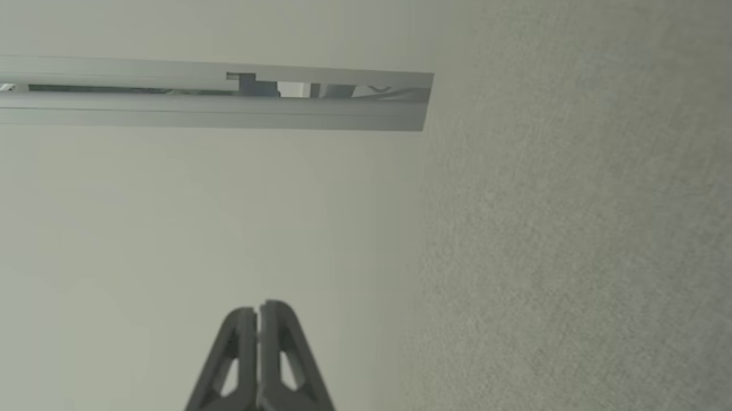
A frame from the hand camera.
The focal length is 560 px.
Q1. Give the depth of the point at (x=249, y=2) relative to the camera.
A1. 0.605 m

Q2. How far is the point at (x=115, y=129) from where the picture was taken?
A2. 0.629 m

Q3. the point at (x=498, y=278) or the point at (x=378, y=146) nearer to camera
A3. the point at (x=498, y=278)

